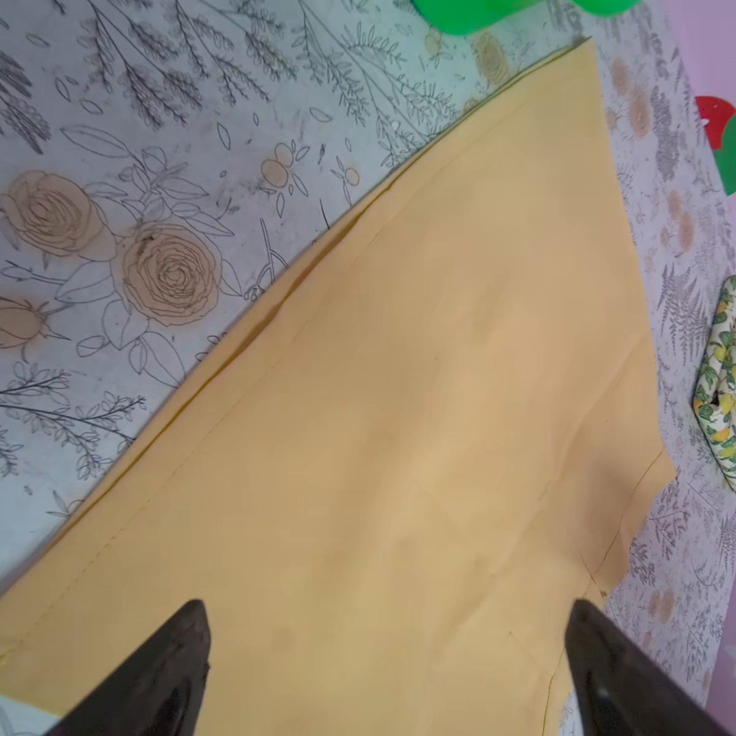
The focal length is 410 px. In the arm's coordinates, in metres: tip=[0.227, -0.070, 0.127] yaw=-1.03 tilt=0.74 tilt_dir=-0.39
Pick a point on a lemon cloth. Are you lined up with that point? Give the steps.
Lemon cloth: at (397, 473)
Where the gripper would land, going straight down: (243, 489)
Error right in the picture ~ 0.084 m
Error up in the picture ~ -0.007 m (as if seen from straight overhead; perspective puts the point's pixel above the landing spot)
Picture right, in the arm's axes = (cos(yaw), sin(yaw)) = (cos(-1.03), sin(-1.03)) = (0.515, -0.857)
Picture up, in the arm's axes = (-sin(yaw), cos(yaw)) = (0.857, 0.515)
Move = error right * picture right + error up * picture up = 0.084 * (0.515, -0.857) + (-0.007) * (0.857, 0.515) = (0.037, -0.076) m
New position = tip + move = (0.227, -0.070) + (0.037, -0.076) = (0.264, -0.146) m
Distance to move = sqrt(0.037**2 + (-0.076)**2) = 0.085 m
Lined up (within 0.02 m)? 0.085 >= 0.02, so no
